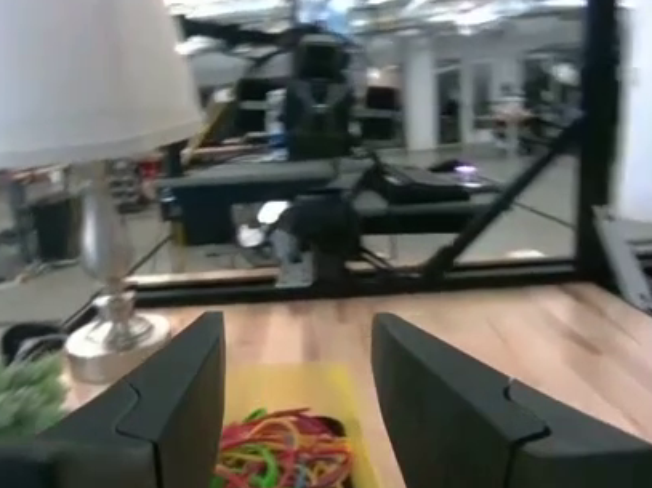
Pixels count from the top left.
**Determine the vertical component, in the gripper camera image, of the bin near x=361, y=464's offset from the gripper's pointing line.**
7.3 inches down

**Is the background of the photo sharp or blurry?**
Blurry.

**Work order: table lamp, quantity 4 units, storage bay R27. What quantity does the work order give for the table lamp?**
The work order gives a quantity of 4 units.

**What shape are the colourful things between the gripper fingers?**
They are thin, curved strands tangled together in a pile.

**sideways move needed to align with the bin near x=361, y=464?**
2.3 inches right

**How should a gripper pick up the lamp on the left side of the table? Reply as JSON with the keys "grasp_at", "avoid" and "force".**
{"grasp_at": "the narrow metal stem", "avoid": "squeezing the shade", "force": "firm but gentle, keeping it upright"}

